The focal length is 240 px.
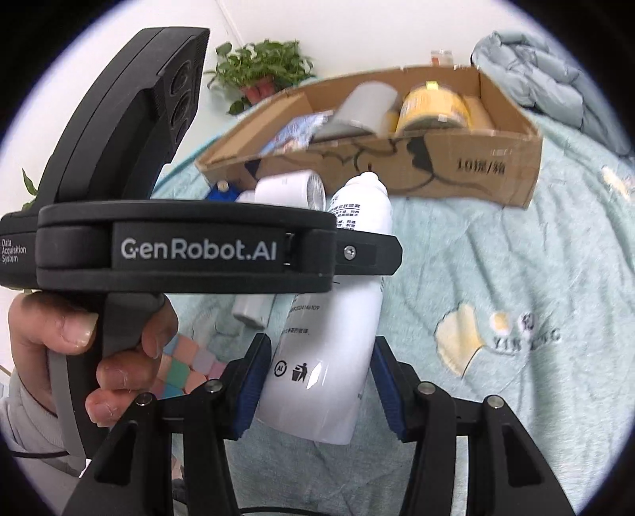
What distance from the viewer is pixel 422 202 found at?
0.671ft

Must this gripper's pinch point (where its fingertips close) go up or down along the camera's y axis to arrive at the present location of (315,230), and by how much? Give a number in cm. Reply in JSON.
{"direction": "up", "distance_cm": 4.7}

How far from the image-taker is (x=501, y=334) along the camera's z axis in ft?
0.391

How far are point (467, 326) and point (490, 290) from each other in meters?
0.033

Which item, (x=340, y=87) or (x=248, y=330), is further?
(x=340, y=87)

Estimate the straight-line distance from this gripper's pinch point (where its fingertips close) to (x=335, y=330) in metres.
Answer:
0.032

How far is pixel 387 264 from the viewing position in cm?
10.2

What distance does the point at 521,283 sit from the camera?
131 millimetres

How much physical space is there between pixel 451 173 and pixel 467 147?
3.0 cm

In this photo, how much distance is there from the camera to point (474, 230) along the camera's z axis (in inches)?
6.72

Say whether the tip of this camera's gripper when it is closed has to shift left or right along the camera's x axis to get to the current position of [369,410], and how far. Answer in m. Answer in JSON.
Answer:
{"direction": "right", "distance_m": 0.027}

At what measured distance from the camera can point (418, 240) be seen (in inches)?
7.38

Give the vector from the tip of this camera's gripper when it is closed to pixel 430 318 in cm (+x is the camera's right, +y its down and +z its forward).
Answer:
(7.0, -0.5, 1.8)

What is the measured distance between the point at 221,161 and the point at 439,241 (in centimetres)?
30.5

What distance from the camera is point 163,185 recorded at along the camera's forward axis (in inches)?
17.68

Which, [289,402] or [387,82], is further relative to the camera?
[387,82]

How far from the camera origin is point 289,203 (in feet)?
0.700

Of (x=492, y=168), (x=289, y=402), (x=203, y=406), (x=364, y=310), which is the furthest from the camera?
(x=492, y=168)

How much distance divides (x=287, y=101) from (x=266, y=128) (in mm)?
134

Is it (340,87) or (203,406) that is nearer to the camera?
(203,406)

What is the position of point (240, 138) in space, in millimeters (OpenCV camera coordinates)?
(-134, -213, 333)

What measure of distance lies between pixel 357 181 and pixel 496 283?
0.122 m

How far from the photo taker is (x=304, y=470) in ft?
0.369

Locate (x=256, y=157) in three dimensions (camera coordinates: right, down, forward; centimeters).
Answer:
(-7.2, -12.2, 23.4)

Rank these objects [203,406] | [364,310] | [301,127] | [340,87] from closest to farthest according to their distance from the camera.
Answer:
[203,406] < [364,310] < [301,127] < [340,87]

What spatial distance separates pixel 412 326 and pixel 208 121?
1.043 m

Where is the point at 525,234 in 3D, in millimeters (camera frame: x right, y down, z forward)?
(170, -30, 149)
